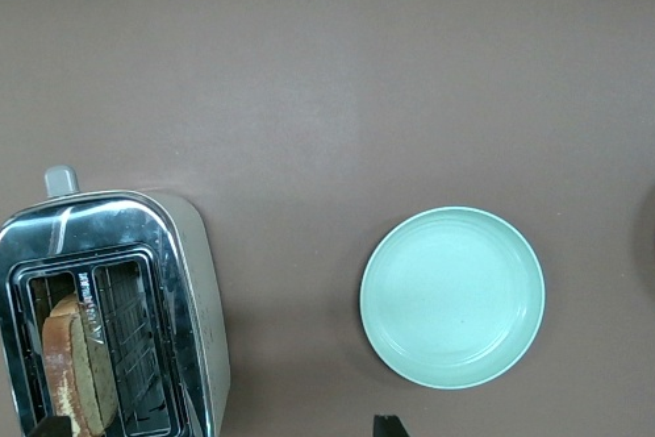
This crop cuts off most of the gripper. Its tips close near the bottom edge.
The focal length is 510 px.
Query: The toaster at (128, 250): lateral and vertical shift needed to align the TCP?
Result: Left by 8.8 cm, then up by 2.9 cm.
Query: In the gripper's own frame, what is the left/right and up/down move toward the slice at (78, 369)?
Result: Left by 11.6 cm, then down by 5.1 cm.
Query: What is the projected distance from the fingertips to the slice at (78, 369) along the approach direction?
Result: 19.2 cm.
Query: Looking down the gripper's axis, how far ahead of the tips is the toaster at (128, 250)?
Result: 22.6 cm.
